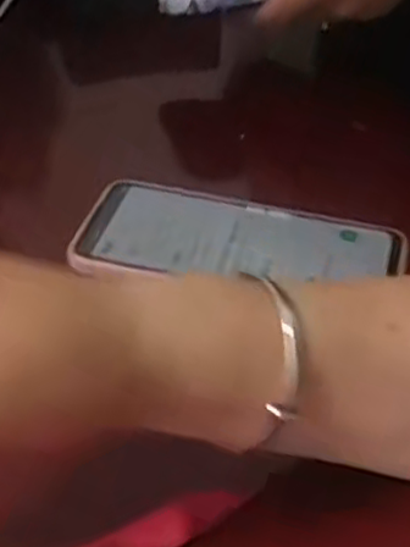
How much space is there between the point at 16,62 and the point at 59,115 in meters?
0.070

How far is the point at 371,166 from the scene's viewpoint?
760mm

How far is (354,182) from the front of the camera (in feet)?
2.553

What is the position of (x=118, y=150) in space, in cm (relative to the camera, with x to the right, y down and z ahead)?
(-8.7, -12.4, 85.8)

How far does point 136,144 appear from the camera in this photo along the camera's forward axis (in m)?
0.842

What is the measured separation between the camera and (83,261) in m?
0.406

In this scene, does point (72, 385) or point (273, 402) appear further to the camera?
point (273, 402)

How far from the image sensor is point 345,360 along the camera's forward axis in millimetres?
258

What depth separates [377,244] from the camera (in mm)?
429

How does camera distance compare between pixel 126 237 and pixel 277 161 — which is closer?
pixel 126 237

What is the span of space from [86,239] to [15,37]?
15.87 inches

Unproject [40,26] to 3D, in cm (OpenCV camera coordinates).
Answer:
(-14.1, -21.1, 73.5)

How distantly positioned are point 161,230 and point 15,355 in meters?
0.223

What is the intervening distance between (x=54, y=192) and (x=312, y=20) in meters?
0.422

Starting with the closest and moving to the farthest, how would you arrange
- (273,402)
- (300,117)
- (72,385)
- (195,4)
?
(72,385) < (273,402) < (195,4) < (300,117)

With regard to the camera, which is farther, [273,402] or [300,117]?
[300,117]

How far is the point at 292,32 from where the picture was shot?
618mm

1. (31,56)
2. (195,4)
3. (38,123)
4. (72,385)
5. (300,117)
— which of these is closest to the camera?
(72,385)

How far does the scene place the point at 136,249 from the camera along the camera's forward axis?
419 millimetres

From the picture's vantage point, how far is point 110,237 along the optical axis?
41.8 cm

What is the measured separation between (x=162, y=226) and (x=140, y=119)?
401 mm

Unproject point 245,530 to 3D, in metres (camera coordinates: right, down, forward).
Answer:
(0.015, 0.093, 0.292)

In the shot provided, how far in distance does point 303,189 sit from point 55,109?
261mm
